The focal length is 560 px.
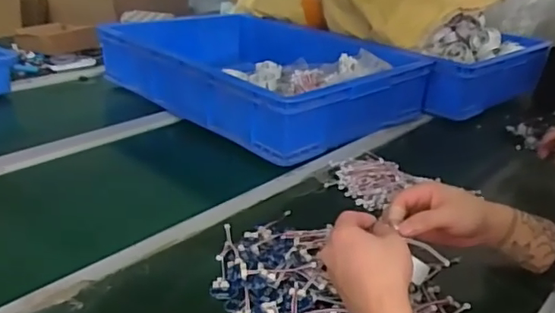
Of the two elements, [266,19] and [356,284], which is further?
[266,19]

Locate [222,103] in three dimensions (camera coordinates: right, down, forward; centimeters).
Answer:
(-9.7, -9.2, 98.2)

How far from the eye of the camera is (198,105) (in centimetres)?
104.5

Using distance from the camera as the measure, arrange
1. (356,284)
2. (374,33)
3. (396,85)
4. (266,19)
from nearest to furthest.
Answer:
(356,284) → (396,85) → (374,33) → (266,19)

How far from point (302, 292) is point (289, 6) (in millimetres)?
959

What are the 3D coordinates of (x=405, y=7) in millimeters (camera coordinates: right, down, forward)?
(270, -314, 1181)

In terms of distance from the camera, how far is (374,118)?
1042mm

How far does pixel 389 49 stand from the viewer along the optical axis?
3.918ft

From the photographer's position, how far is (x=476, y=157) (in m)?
1.134

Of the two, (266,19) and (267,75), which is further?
(266,19)

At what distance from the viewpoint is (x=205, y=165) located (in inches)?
41.35

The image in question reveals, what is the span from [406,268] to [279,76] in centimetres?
70.6

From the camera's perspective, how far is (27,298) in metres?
0.558

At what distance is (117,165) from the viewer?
1.037 m

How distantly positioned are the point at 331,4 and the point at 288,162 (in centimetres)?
53.3

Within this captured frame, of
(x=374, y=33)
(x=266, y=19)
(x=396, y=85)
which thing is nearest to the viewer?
(x=396, y=85)

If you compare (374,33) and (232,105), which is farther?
(374,33)

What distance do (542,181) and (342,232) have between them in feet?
2.642

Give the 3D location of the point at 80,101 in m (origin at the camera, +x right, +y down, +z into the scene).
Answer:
(-0.463, -0.129, 1.325)

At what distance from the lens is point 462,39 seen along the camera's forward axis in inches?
53.14

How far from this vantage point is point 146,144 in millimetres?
1048

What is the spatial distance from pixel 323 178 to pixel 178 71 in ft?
1.191

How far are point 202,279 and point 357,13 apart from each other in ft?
2.606
